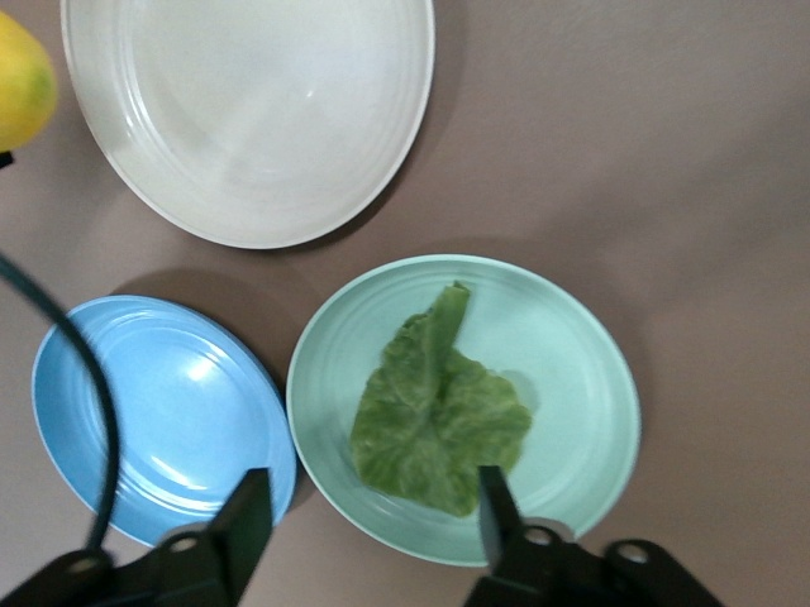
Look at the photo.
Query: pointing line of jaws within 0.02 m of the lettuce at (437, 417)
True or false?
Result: false
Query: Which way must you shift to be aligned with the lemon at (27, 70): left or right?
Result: left
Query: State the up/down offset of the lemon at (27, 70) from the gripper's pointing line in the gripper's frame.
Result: up by 0.170 m
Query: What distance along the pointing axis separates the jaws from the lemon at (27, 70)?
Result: roughly 0.109 m
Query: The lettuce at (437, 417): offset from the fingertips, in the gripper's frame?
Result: right by 0.029 m; down by 0.021 m; forward by 0.123 m
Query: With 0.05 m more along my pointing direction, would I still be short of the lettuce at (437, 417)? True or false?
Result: true
